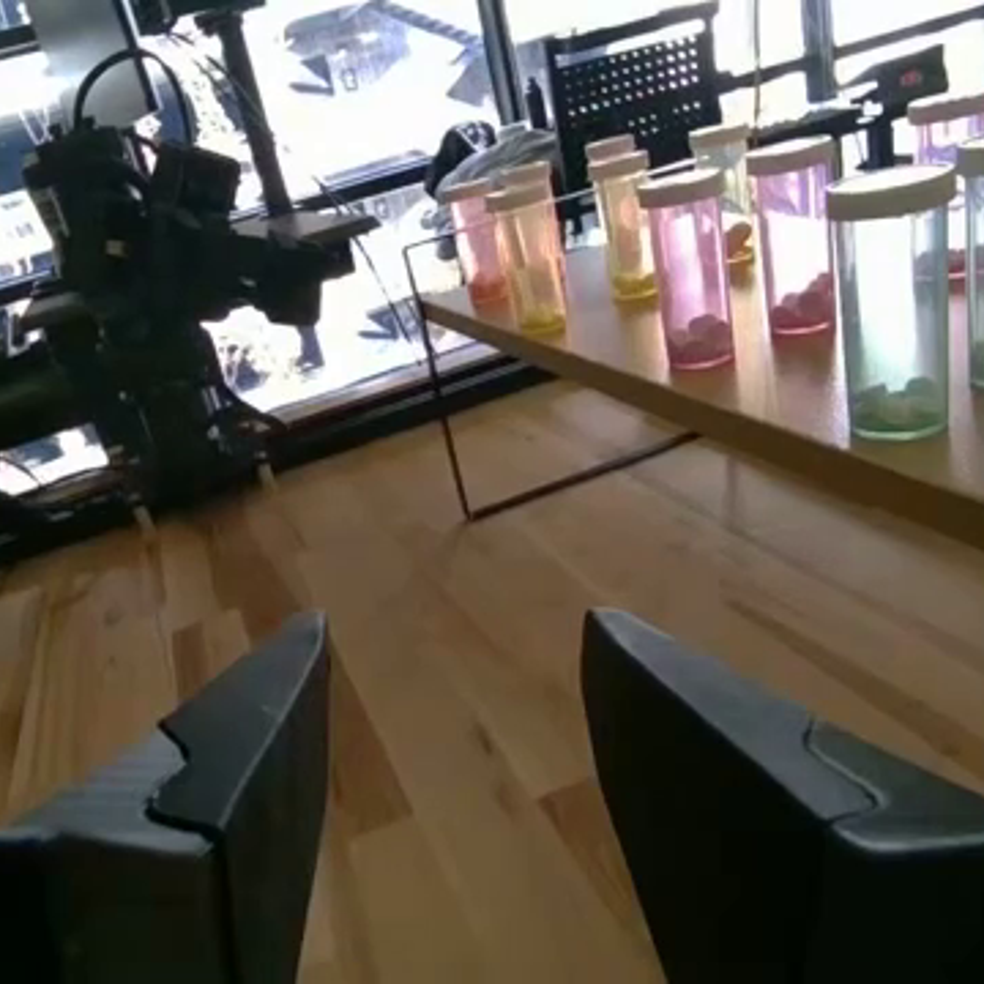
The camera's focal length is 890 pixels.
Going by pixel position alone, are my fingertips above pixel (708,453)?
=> no
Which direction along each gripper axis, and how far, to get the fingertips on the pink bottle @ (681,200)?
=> right: 8.2 centimetres, up: 4.4 centimetres, forward: 19.8 centimetres
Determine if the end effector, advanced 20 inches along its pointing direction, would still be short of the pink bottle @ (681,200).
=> no
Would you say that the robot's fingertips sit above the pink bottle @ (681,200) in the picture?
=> no
